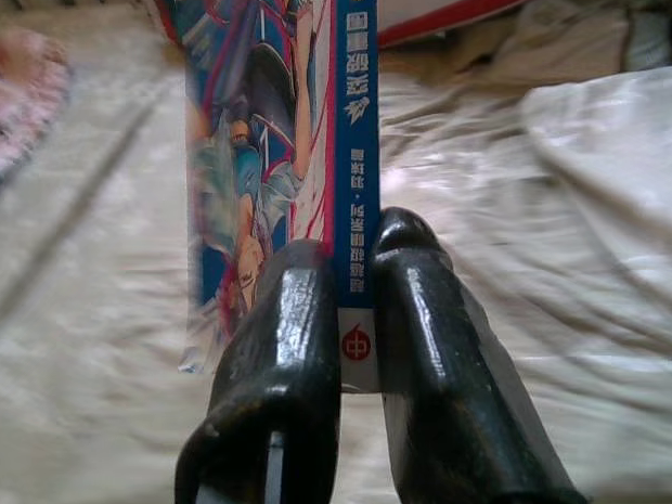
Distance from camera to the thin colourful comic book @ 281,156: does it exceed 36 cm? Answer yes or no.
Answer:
No
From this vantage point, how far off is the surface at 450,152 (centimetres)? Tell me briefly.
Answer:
I'd say 66.4 cm.
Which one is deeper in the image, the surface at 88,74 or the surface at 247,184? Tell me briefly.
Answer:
The surface at 88,74, I'd say.
